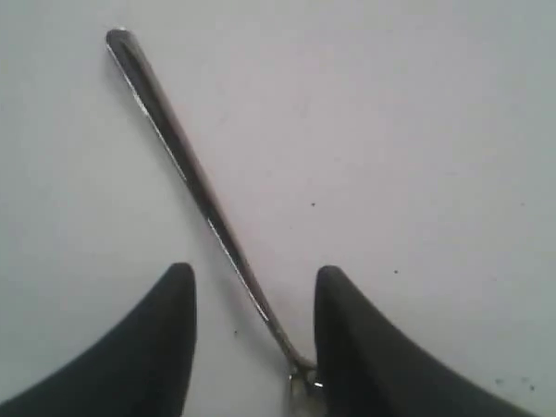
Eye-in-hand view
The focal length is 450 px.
The in-plane displacement between the gripper axis and the steel spoon at pixel (187, 162) amounts to 27 mm left and 23 mm up.
The fingertips would draw even with the steel spoon at pixel (187, 162) after a forward move of 78 mm.
